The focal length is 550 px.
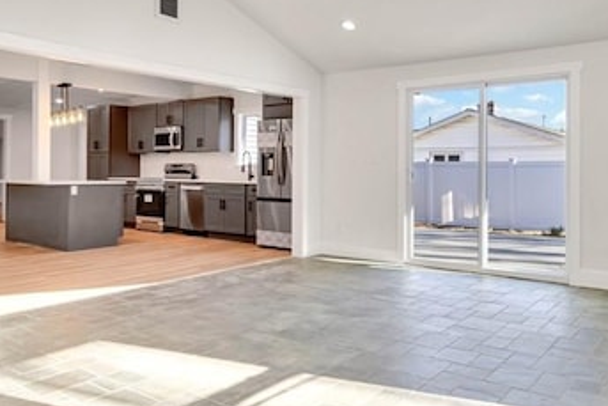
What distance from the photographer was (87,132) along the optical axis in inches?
441

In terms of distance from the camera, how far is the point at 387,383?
113 inches

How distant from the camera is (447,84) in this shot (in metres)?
6.00

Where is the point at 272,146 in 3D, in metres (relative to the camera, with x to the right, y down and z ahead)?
(-0.42, -0.79, 7.60)

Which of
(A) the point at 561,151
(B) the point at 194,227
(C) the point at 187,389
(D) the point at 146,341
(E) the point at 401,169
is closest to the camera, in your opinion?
(C) the point at 187,389

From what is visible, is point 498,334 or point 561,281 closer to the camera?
point 498,334

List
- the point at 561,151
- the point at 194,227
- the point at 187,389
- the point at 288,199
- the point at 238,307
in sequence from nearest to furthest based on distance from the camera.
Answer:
the point at 187,389
the point at 238,307
the point at 561,151
the point at 288,199
the point at 194,227

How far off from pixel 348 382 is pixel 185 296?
2339mm

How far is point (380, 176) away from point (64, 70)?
5.23m

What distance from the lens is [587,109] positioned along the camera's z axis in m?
5.04

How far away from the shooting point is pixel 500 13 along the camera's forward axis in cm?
484

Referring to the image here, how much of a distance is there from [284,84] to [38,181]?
3992mm

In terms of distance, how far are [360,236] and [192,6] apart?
3.28 m

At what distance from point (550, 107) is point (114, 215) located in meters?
6.01

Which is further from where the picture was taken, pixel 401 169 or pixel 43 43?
pixel 401 169

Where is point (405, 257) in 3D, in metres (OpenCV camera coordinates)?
(1.20, 0.64, 6.38)

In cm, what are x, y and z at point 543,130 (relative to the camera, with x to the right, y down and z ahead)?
(248, -75, 549)

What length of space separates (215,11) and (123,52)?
1.26 metres

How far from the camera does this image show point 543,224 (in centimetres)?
736

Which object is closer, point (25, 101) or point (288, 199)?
point (288, 199)

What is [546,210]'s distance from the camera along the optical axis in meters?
7.08

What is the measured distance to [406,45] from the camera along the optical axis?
19.1 feet

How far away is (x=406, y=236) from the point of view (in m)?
6.37
